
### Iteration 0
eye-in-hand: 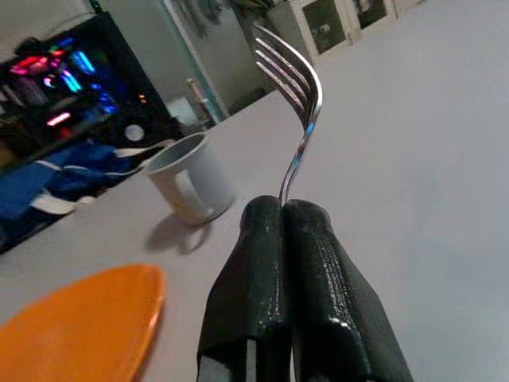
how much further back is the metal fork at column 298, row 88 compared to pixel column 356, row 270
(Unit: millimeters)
Around 49 millimetres
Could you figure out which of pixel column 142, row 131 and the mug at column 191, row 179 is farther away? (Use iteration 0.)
Pixel column 142, row 131

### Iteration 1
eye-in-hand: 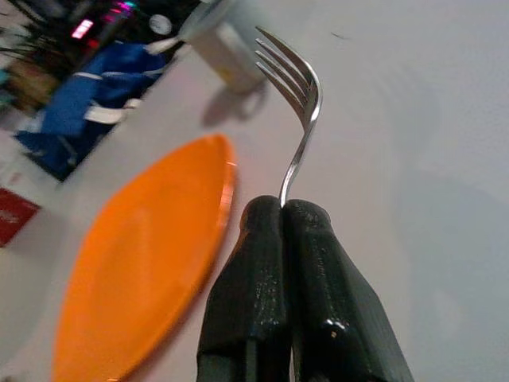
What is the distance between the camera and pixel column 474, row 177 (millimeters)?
Around 126 millimetres
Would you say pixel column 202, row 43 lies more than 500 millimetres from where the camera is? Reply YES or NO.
NO
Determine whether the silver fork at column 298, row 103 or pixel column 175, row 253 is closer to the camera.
The silver fork at column 298, row 103
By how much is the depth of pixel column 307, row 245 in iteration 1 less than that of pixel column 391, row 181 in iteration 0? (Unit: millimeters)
187 millimetres
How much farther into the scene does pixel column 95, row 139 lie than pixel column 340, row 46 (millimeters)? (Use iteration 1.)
Around 506 millimetres

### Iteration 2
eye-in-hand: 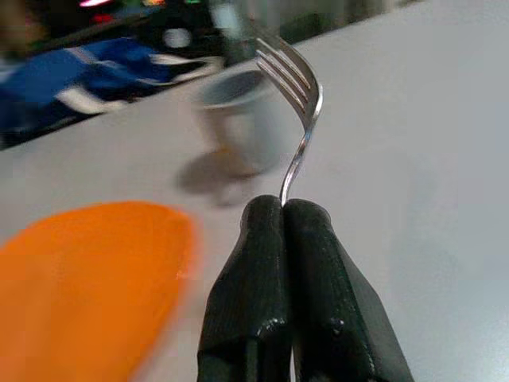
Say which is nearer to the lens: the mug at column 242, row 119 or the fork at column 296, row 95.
The fork

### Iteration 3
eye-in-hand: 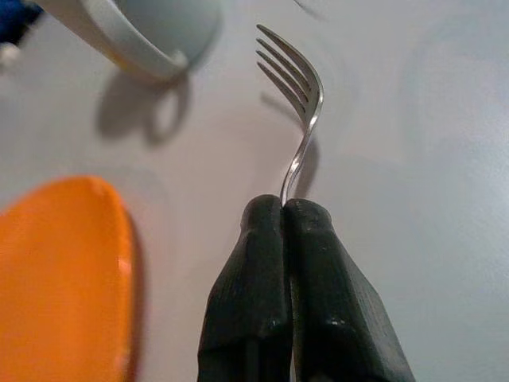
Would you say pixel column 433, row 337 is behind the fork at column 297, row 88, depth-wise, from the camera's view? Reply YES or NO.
NO
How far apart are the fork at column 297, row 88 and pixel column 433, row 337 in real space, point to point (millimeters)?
Around 99 millimetres

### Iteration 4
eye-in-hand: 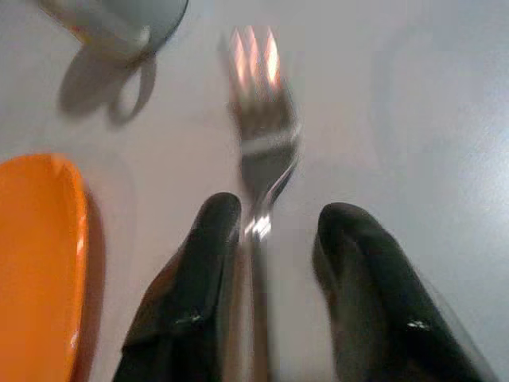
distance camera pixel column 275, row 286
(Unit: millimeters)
Around 106 millimetres
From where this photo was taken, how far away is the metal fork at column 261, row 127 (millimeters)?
Around 132 millimetres
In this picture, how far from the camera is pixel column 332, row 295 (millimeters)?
Around 97 millimetres
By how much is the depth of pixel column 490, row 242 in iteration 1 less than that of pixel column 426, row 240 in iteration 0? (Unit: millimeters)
83 millimetres
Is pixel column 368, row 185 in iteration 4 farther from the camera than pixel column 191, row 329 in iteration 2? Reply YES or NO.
NO
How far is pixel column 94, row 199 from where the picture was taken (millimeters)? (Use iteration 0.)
Around 667 millimetres
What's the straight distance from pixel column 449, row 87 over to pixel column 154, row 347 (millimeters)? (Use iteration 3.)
Around 139 millimetres
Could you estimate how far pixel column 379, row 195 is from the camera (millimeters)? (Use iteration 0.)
Around 251 millimetres
